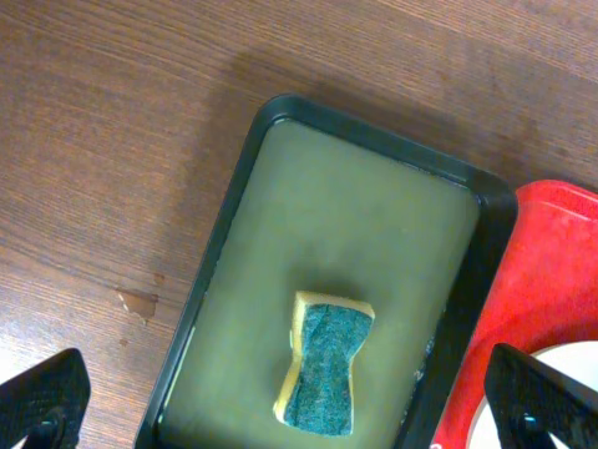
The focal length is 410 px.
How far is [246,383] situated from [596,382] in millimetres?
273

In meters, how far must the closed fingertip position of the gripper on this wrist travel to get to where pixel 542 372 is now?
0.053

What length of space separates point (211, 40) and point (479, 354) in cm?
31.5

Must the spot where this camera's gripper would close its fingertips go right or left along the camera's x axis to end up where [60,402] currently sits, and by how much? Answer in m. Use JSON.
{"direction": "left", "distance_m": 0.047}

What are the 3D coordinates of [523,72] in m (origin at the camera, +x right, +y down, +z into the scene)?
(0.178, -0.120, 0.321)

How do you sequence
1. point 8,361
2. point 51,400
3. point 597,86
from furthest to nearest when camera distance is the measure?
point 597,86 → point 8,361 → point 51,400

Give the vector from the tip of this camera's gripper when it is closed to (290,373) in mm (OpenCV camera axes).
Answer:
(-3, 72, 191)

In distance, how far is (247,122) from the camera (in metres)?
0.303

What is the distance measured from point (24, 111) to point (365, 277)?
0.280 m

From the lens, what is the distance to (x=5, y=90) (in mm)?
289

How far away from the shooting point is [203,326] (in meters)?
0.296

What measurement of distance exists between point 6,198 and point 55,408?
270mm

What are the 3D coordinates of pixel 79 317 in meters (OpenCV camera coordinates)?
(-0.162, 0.068, 0.293)

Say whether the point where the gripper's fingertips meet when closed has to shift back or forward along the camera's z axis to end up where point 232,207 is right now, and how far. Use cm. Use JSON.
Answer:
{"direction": "forward", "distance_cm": 19.4}

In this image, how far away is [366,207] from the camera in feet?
1.003

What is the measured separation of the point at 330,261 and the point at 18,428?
24.5cm

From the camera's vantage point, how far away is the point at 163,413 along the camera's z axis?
0.964 feet

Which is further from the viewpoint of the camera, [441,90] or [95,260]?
[441,90]

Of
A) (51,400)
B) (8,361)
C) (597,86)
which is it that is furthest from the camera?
(597,86)

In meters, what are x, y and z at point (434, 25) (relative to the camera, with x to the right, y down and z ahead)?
(0.105, -0.155, 0.315)

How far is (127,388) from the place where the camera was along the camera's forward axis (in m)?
0.296

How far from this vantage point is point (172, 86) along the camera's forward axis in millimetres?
299

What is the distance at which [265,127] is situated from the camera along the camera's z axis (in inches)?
11.42

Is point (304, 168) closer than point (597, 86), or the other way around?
point (304, 168)

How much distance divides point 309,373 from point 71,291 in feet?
0.600

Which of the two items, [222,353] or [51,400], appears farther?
[222,353]

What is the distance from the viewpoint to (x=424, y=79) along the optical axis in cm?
31.4
